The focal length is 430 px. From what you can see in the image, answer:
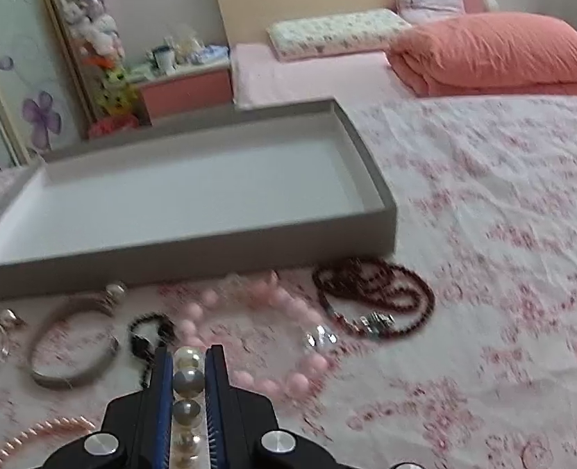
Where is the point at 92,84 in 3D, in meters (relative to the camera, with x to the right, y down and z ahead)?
(-1.037, -0.846, 2.078)

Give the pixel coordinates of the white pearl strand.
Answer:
(188, 406)

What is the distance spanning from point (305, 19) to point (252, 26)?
0.285 metres

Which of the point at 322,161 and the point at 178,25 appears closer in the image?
the point at 322,161

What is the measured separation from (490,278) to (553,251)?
61 millimetres

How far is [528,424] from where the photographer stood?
0.164 m

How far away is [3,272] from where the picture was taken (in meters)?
0.251

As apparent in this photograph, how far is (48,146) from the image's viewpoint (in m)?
1.758

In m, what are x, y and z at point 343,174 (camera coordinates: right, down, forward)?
(0.047, -0.050, 0.355)

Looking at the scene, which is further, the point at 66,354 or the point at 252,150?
the point at 252,150

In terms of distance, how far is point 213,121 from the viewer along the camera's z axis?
42.3 centimetres

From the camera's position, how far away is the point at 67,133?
196.9 centimetres

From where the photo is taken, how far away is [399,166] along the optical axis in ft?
1.186

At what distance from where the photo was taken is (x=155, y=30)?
2.084 metres

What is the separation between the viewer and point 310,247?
25.9 cm

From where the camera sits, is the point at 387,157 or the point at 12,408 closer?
the point at 12,408

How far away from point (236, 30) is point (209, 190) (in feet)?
6.577

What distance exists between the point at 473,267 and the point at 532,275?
0.041 m
